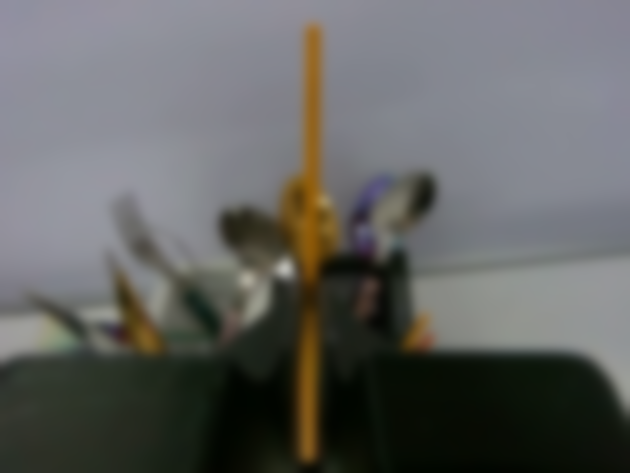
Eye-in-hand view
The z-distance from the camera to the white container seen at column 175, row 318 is 33.6 cm.
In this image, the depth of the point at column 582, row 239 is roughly 43.2 cm.
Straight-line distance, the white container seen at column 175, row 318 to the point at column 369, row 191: 19.3 cm.
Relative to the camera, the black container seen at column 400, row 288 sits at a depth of 29.6 cm.
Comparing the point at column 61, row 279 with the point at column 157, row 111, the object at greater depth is the point at column 61, row 279.
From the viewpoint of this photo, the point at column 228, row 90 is 30.4 cm away.
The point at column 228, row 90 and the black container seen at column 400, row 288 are 19.8 cm apart.
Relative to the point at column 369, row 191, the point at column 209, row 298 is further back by 4.7 cm.
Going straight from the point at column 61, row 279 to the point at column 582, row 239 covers 63.2 cm.
